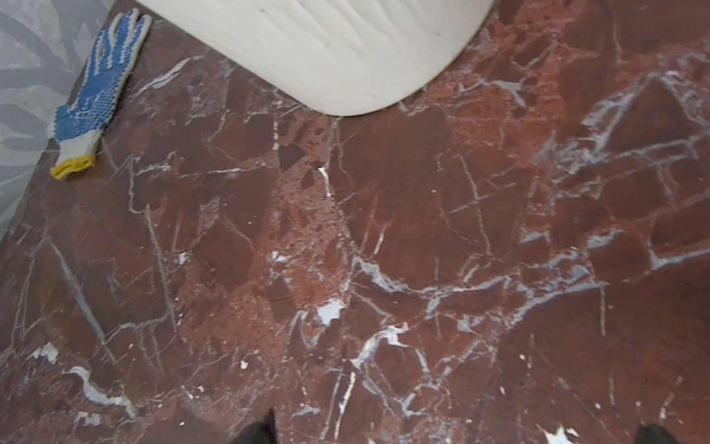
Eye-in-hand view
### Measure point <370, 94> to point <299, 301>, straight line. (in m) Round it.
0.14 meters

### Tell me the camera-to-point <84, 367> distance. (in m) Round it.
0.46 meters

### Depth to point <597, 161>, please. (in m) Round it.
0.22 meters

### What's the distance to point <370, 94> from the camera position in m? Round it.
0.31 meters

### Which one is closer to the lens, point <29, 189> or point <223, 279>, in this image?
point <223, 279>

